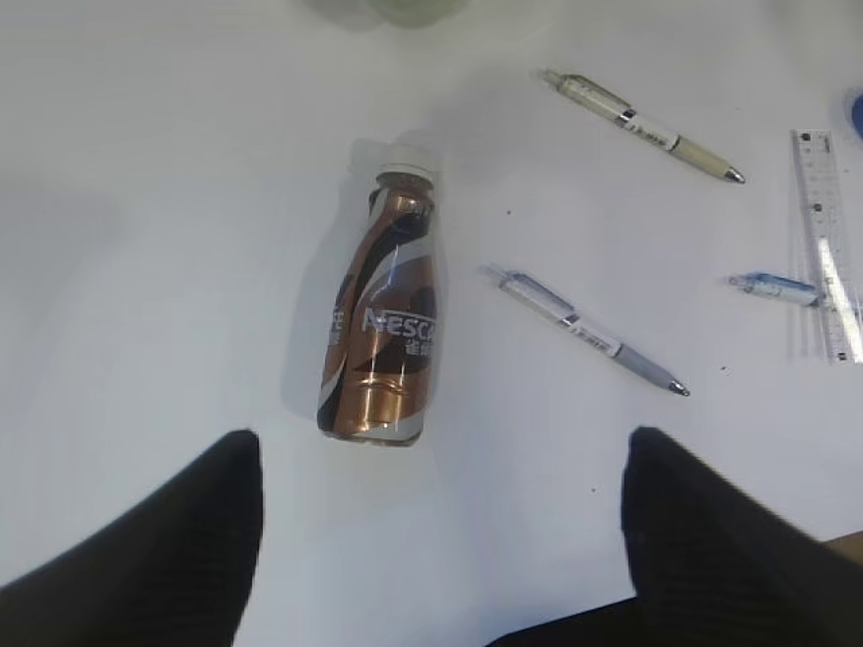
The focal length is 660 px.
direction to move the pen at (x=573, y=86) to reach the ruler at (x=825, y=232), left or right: right
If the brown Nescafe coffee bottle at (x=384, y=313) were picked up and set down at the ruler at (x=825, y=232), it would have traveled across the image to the right.
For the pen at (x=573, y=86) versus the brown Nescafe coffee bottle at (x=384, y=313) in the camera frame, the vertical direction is up.
